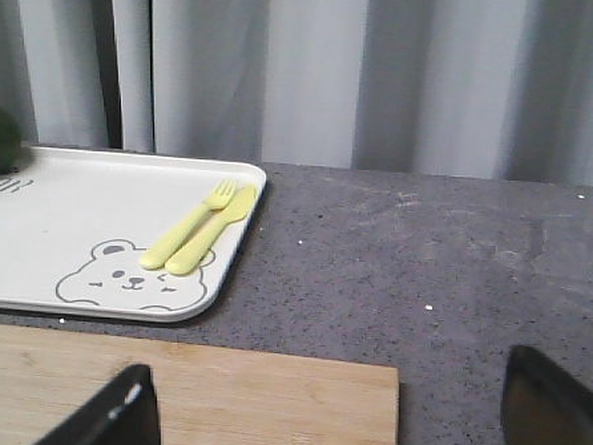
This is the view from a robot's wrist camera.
Input: Is the distance from the camera to the point at 233,174 smaller than the distance from the camera to the point at 392,411? Write 1 for yes and 0 for no.
Output: 0
Input: Is the distance from the camera to the point at 81,389 smaller than the distance from the camera to the point at 496,189? Write 1 for yes and 0 for no.
Output: 1
Input: Is the distance from the camera to the point at 274,80 smaller than the distance from the camera to the point at 301,227? Write 1 for yes and 0 for no.
Output: 0
Input: If I drew a straight line from the point at 496,189 to the point at 81,389, how long would it be? Roughly is fine. Answer in a sentence.
Output: Measured in 3D, the distance from the point at 496,189 to the point at 81,389 is 466 millimetres.
Input: I'd like the distance from the camera to the point at 137,179. Roughly is fine. Answer in a sentence.
Output: The camera sees the point at 137,179 at a depth of 685 millimetres.
